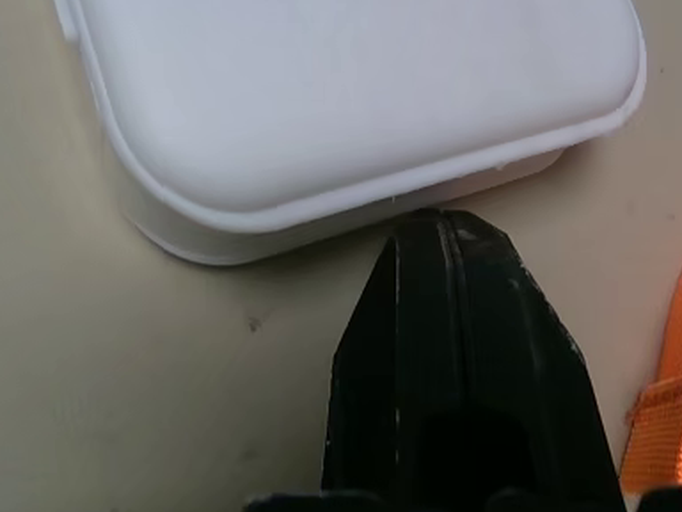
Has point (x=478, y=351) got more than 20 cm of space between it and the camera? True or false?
False
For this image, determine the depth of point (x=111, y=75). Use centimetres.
The distance from the camera to point (x=111, y=75) is 10.7 cm.
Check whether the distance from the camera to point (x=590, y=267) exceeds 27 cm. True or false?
False
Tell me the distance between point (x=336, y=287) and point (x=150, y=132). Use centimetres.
The vector from point (x=336, y=287) to point (x=150, y=132) has a length of 5.1 cm.
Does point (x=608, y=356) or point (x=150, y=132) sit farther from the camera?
Seen from the camera, of point (x=608, y=356) and point (x=150, y=132) the further one is point (x=608, y=356).
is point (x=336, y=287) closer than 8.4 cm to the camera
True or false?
False
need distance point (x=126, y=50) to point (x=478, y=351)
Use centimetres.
distance from point (x=126, y=50) to point (x=478, y=351) is roughly 6.8 cm
